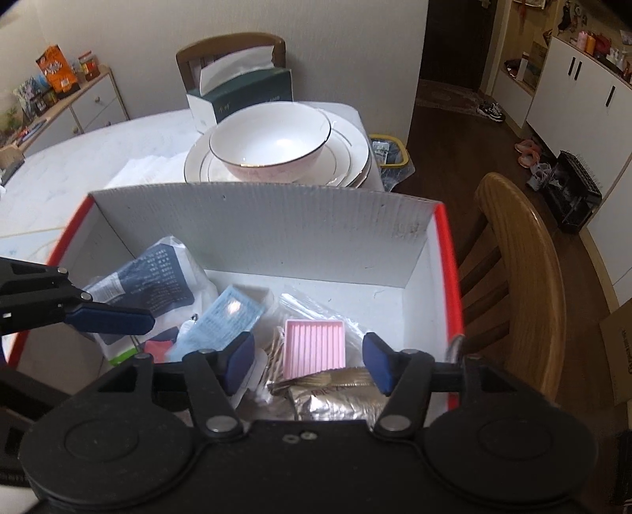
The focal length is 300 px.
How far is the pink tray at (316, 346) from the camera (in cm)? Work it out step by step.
Actual span ≈ 4.4 cm
Edges: (284, 349), (345, 349)
Apparent span = 345 - 284 = 61 px
Depth = focal length * actual span / apparent span = 300 * 4.4 / 61 = 21.6 cm
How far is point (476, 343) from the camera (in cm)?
34.2
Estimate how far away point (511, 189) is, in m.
0.295
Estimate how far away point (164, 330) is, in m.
0.202
